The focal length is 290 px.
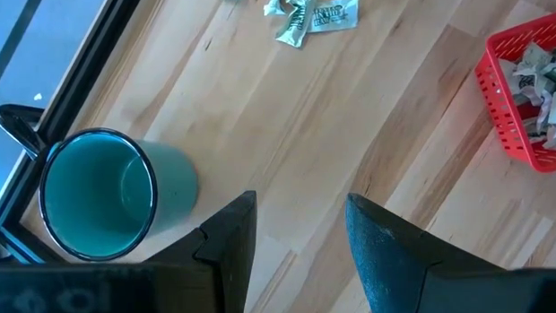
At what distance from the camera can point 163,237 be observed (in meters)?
0.333

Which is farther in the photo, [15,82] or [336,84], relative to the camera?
[15,82]

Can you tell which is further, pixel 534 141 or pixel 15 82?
pixel 15 82

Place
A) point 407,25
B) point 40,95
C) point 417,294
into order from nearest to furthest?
point 417,294 < point 407,25 < point 40,95

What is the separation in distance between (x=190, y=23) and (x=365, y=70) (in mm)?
205

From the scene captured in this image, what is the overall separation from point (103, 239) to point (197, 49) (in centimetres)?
22.1

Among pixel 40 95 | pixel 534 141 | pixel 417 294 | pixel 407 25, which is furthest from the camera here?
pixel 40 95

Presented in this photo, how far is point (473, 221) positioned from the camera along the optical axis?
27.7cm

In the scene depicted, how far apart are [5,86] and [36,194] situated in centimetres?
158.3

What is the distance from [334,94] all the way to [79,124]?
31.0cm

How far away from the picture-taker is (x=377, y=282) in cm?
8.0

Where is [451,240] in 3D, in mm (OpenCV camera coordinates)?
(169, 82, 279)

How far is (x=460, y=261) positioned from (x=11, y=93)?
1988 mm

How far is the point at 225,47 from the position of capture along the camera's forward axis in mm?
327

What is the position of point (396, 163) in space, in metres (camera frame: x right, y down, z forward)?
(0.120, 0.007, 0.291)

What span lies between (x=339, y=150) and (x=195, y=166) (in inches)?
6.33

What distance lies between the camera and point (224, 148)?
323mm

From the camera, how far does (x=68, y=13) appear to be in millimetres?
1404

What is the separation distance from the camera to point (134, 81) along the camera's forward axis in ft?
1.134

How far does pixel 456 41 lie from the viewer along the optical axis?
0.285m

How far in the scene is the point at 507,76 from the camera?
23.7 centimetres

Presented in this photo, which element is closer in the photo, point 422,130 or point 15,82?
point 422,130

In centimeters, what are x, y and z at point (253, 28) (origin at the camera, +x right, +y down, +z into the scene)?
(-2.7, -14.2, 32.2)
